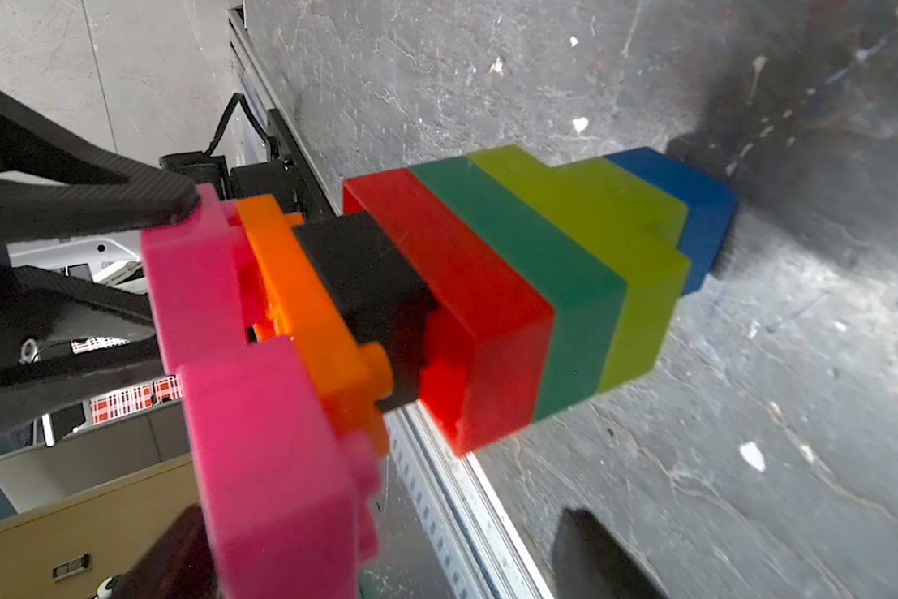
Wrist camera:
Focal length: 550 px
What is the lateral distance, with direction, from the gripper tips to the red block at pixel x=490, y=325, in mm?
right by 20
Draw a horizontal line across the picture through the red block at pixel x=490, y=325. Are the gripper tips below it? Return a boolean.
true
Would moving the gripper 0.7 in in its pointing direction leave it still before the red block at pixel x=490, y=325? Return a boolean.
true
